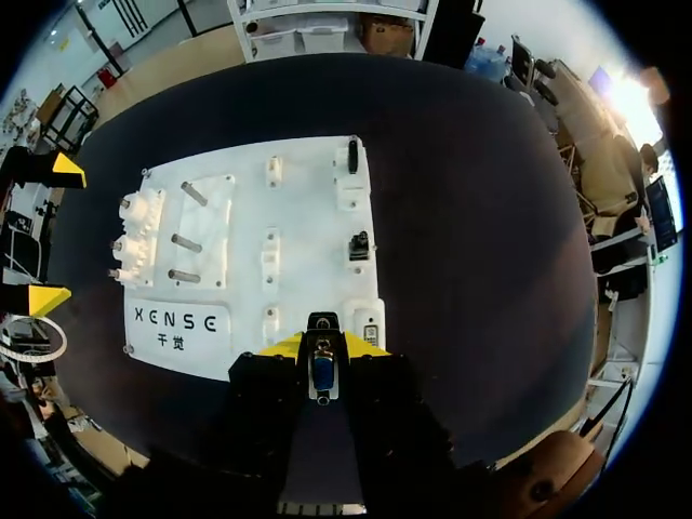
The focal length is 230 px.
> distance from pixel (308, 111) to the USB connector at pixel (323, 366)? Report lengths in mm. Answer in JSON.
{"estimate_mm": 278}
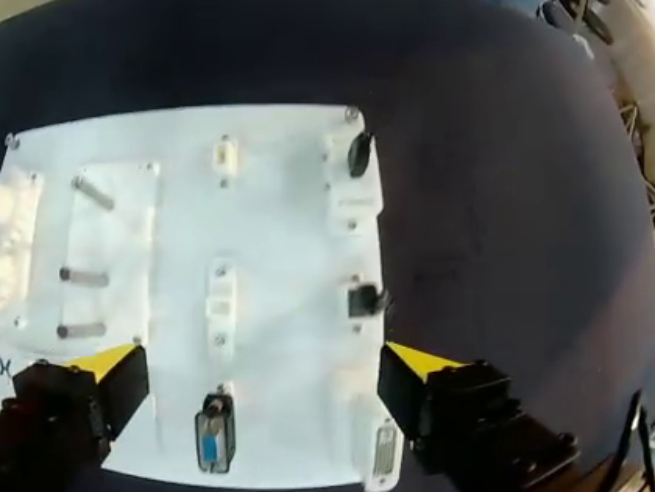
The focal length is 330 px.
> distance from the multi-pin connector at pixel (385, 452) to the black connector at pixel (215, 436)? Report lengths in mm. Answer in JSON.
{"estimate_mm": 75}
